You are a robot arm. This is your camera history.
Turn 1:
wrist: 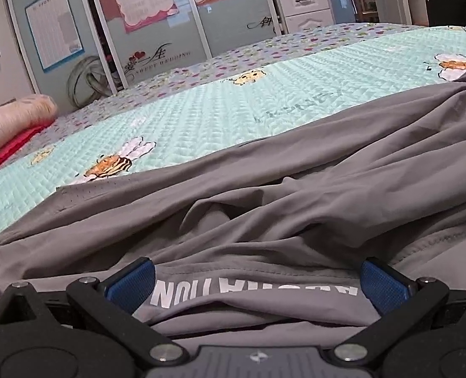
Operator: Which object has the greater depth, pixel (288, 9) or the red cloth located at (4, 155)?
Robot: Probably pixel (288, 9).
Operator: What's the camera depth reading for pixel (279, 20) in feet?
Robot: 6.9 ft, roughly.
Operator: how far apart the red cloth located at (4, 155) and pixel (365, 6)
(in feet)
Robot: That's roughly 14.6 ft.
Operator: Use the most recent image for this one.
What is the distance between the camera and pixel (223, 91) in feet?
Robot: It's roughly 2.0 ft from the lens.
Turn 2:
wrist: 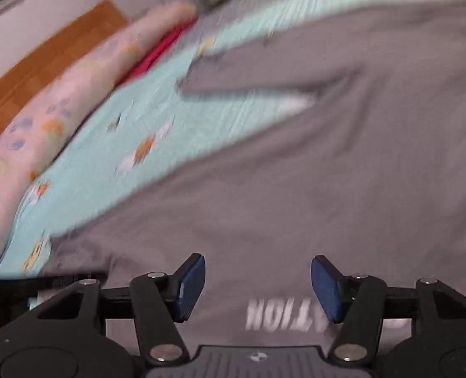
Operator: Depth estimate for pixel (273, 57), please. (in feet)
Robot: Estimated at 1.6 ft.
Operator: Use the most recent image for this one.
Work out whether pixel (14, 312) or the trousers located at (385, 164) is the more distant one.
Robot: Pixel (14, 312) is more distant.
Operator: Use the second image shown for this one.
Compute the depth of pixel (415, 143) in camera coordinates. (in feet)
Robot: It's 0.6 ft away.
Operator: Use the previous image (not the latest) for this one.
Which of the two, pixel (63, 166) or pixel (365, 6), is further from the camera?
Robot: Pixel (365, 6), I'd say.
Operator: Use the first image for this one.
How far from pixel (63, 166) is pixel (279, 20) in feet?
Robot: Estimated: 6.9 ft.
